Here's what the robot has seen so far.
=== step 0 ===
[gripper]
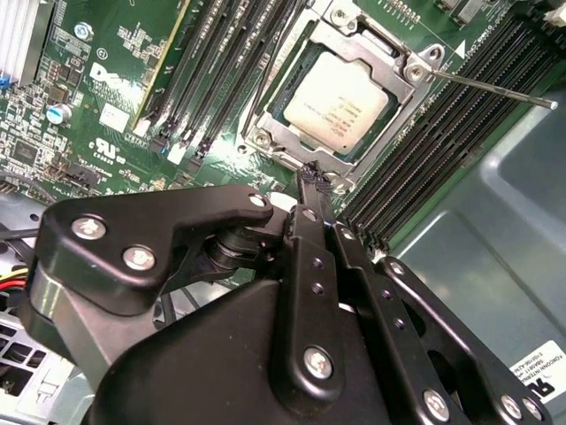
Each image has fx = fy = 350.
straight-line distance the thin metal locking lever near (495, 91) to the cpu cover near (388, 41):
5.5 centimetres
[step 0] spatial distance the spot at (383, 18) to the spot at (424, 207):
10.9 centimetres
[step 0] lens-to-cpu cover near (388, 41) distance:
16.3 centimetres
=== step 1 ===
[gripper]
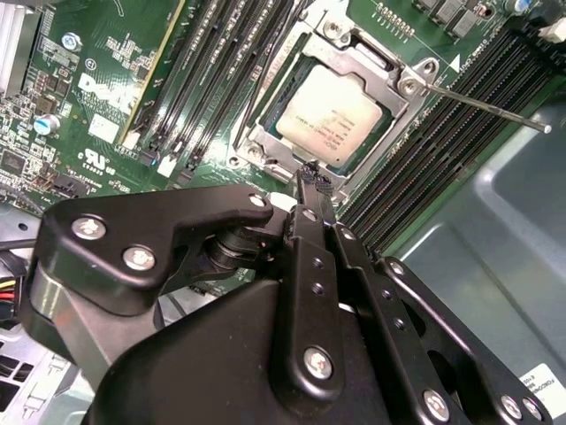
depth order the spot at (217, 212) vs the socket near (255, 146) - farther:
the socket near (255, 146)
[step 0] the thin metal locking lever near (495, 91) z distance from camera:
13.3 centimetres
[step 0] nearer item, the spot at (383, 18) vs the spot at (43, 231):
the spot at (43, 231)
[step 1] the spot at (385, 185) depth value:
20.1 centimetres
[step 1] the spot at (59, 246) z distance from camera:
6.4 centimetres
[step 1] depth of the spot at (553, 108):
18.0 centimetres
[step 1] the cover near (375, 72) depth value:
16.3 centimetres
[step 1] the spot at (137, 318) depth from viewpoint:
6.8 centimetres
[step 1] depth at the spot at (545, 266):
14.3 centimetres
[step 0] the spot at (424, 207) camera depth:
21.5 centimetres
